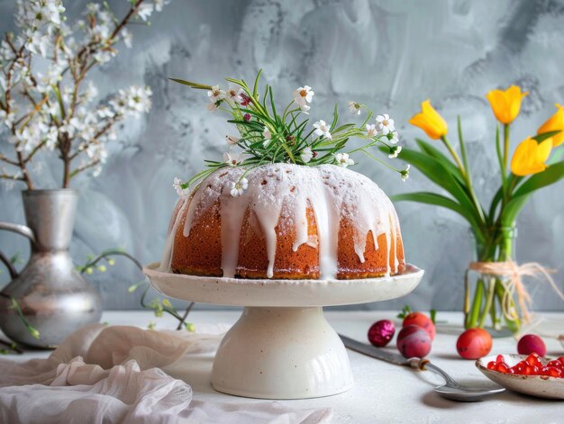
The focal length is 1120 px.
the cake stand at (281, 330) distance from lens:
3 ft
the red round fruit at (474, 344) distance from lens:
4 ft
the glass vase at (491, 284) distance from lens:
5 ft
the green sprig on cake at (290, 131) distance from lens:
4 ft
the bundt cake at (286, 226) distance from lens:
3 ft
